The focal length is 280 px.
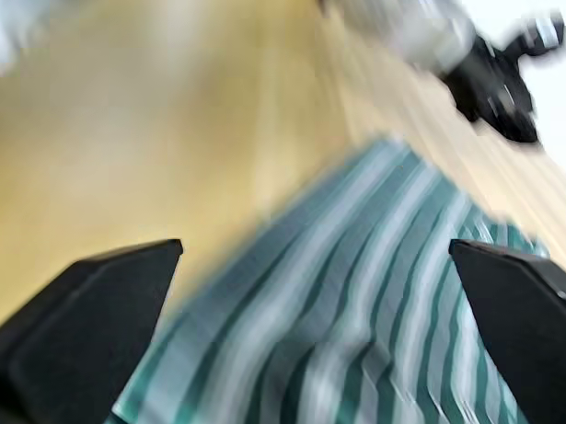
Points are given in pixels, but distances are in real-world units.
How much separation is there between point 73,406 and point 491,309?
0.102 m

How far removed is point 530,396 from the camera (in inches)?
2.37

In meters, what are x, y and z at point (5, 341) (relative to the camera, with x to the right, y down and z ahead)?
(-0.050, 0.023, 0.049)

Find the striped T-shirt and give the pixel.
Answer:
(360, 338)

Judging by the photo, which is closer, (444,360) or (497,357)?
(497,357)

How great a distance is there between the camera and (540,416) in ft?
0.186

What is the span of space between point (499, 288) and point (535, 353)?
1.7 cm

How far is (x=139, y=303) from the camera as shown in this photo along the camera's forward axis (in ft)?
0.253

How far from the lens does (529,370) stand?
0.196 ft

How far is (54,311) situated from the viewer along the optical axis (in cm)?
5.5

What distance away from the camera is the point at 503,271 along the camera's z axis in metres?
0.070

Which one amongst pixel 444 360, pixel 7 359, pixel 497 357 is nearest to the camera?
pixel 7 359

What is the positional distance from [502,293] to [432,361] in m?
0.139

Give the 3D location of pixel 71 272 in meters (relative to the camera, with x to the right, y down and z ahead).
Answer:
(-0.047, 0.014, 0.063)

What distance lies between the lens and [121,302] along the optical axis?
7.0 centimetres

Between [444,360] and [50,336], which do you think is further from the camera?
[444,360]

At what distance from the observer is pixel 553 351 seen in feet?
0.181
